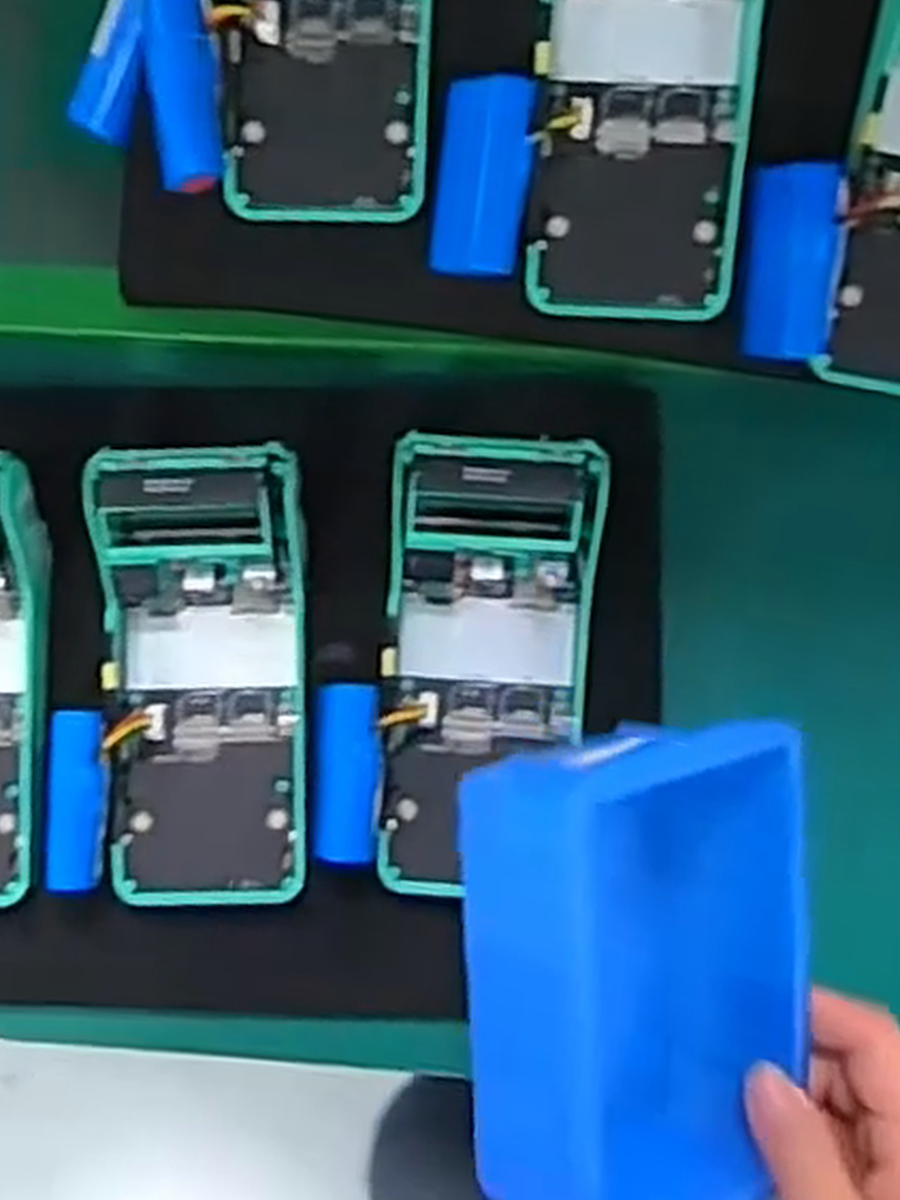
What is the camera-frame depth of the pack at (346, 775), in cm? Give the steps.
Opposite edges: (346, 682), (346, 868)
Actual span parallel to the image plane ≈ 7.1 cm
Span in the image = 868 - 682 = 186 px
Focal length ≈ 1300 px
Depth = focal length · actual span / span in the image = 1300 · 7.1 / 186 = 49.6 cm
